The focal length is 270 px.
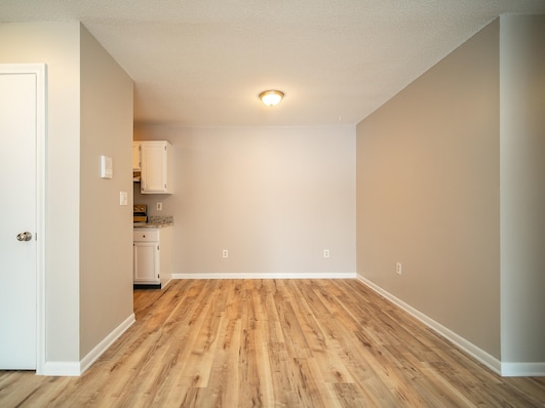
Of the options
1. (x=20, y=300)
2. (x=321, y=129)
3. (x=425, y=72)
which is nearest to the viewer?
(x=20, y=300)

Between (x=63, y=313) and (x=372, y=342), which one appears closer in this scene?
(x=63, y=313)

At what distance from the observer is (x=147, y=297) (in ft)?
10.7

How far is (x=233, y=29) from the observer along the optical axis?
1.91 meters

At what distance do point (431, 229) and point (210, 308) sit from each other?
94.5 inches

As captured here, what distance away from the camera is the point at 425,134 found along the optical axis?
2710 mm

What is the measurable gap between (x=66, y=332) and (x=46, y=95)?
1.65 metres

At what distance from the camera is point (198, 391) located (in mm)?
1598

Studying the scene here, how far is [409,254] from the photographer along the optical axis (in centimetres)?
298

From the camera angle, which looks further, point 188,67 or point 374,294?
point 374,294

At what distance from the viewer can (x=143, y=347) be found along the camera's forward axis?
6.85ft

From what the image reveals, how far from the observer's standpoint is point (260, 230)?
14.2ft

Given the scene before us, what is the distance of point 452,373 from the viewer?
1.91 meters

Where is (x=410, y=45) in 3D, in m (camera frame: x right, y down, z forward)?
(1.09, -1.27, 2.23)

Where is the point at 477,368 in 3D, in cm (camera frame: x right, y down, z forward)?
(142, 115, 198)

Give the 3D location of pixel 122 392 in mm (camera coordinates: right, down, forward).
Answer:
(-925, 1156, 1564)

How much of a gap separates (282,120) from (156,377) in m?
3.49

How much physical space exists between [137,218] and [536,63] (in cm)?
448

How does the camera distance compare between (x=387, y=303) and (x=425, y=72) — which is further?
(x=387, y=303)

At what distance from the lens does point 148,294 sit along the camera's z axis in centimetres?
339

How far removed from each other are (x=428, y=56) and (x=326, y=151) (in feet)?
6.89

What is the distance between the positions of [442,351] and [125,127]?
328cm

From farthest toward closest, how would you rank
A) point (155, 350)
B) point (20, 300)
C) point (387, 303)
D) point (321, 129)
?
point (321, 129) > point (387, 303) > point (155, 350) > point (20, 300)
